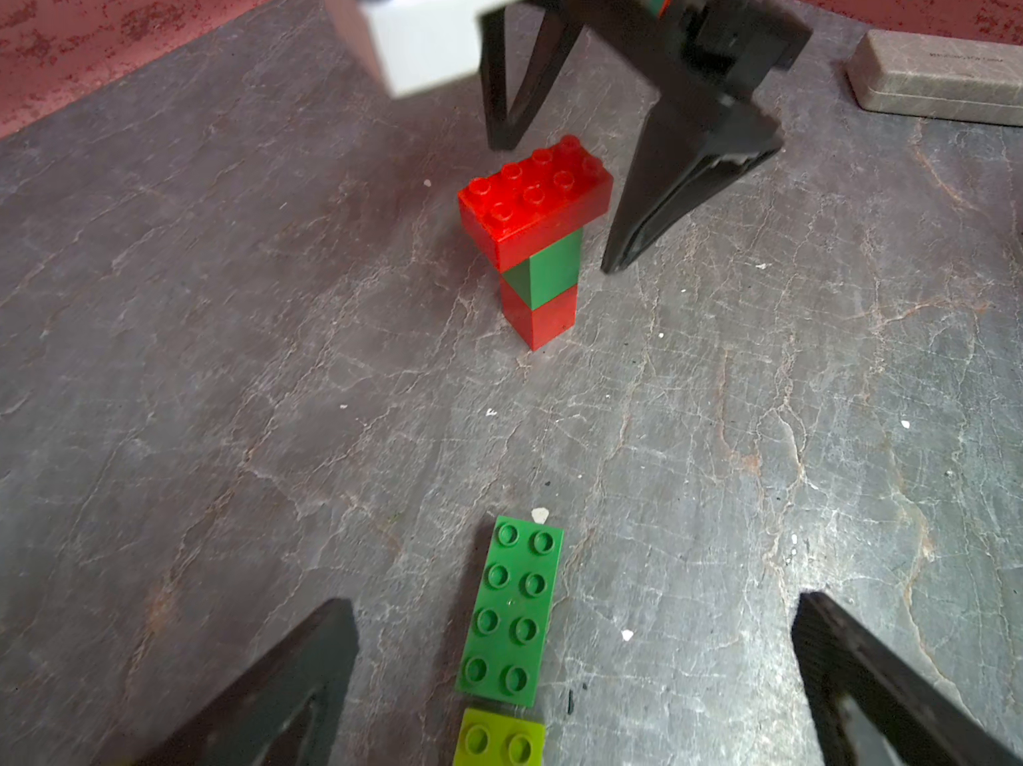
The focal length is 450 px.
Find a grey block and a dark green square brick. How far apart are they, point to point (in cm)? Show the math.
Grey block: at (950, 78), depth ≈ 38.2 cm
Dark green square brick: at (548, 264), depth ≈ 21.9 cm
Offset in the image plane ≈ 38.1 cm
Depth offset = 38.2 − 21.9 = 16.3 cm
Distance = √(offset in the image plane² + depth offset²) = √(38.1² + 16.3²) = 41.4 cm
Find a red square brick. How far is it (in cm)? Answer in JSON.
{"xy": [540, 318], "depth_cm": 24.9}
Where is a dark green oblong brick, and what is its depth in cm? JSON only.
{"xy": [512, 610], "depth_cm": 18.7}
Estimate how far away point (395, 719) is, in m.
0.183
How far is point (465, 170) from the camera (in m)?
0.340
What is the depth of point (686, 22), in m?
0.125
